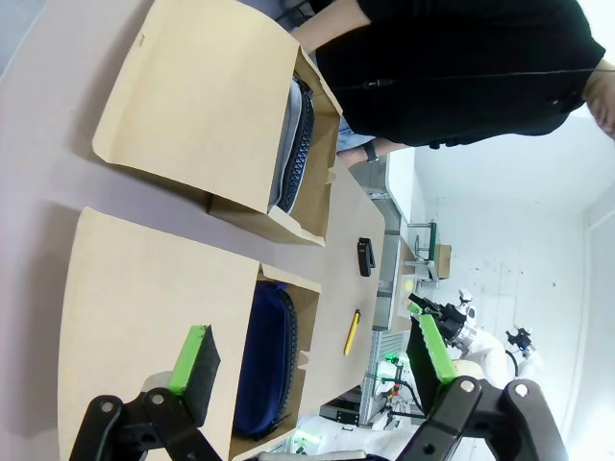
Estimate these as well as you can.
Is the spot at x=507, y=326 further back in the scene than the spot at x=261, y=388? Return a boolean.
true
Measure the spot at x=315, y=72 to the spot at x=448, y=234, straight line. Round it. Write numbers in words.
three hundred fifty-seven centimetres
The spot at x=115, y=336 is how far from the camera? Round it. Write numbers in words.
twenty-four centimetres
does the spot at x=315, y=72 sit further than 100 centimetres away from the lens
Return a boolean.
false
For this image, determine the depth of the spot at x=430, y=169. Round it. Write numbers in words.
three hundred twenty-six centimetres
Work out how far the spot at x=448, y=234 is from the camera's viewpoint. Round it. Write numbers in words.
three hundred sixty-six centimetres
